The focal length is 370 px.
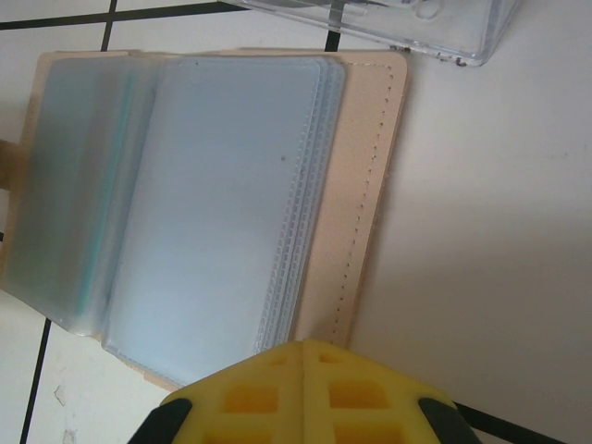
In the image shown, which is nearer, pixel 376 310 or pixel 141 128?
pixel 376 310

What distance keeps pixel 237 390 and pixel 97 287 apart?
80 millimetres

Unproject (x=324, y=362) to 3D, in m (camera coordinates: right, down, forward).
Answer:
(0.006, 0.029, 0.078)

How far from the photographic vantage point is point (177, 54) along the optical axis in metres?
0.127

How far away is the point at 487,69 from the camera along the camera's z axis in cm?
8.5

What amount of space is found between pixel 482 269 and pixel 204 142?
8.2 centimetres

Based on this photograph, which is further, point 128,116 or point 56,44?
point 56,44

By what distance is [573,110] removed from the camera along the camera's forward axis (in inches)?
3.03

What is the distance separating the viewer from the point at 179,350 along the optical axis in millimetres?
108

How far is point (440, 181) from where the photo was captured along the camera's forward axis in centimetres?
8.7

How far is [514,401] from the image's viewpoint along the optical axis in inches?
3.05

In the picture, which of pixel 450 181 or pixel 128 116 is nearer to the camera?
pixel 450 181

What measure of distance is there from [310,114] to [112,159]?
74 mm

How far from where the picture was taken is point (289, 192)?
3.80 inches

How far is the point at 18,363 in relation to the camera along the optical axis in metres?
0.153

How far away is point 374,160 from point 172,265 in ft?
0.220

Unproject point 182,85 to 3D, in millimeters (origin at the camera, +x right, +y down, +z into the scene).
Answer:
(-36, -44, 115)
